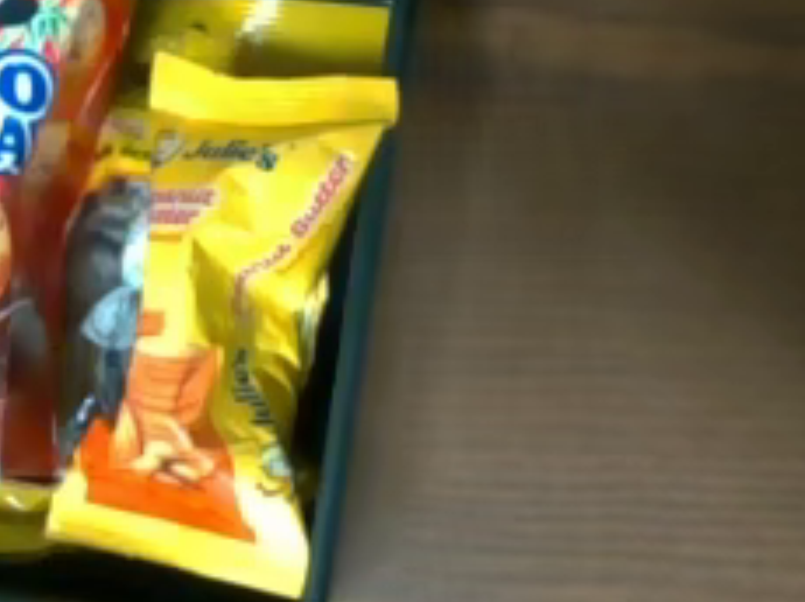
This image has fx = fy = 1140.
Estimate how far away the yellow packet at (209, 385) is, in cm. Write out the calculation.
Real size ≈ 10.6 cm
Edge pixels: (174, 566), (269, 82)
Size in the image = sqrt((269 - 174)^2 + (566 - 82)^2) = 493 px
Distance from the camera = focal length * real size / size in the image = 1140 * 10.6 / 493 = 24.5 cm
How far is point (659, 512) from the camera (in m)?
0.324
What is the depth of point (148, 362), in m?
0.236
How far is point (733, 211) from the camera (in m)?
0.332
